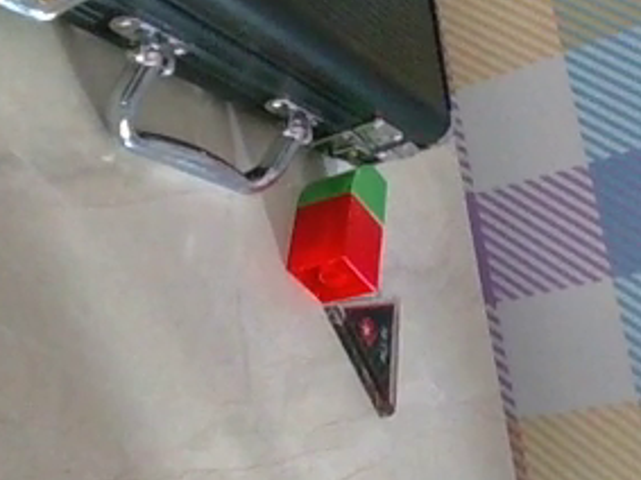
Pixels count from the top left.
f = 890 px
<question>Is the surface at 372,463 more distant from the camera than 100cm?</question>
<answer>Nope</answer>
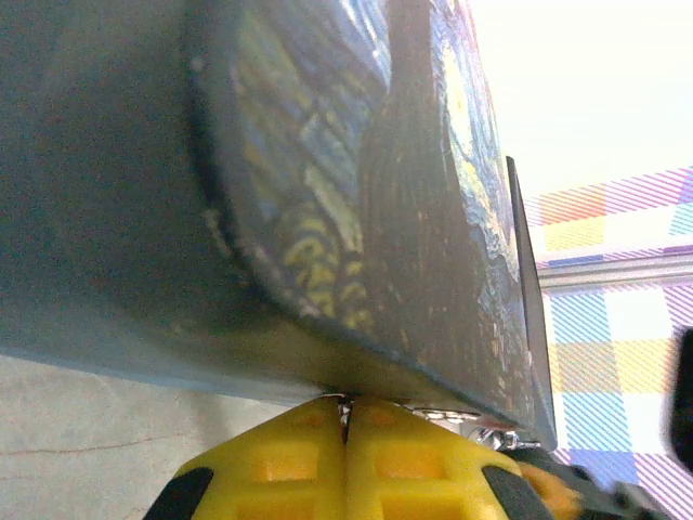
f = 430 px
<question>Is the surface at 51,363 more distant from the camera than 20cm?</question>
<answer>Nope</answer>
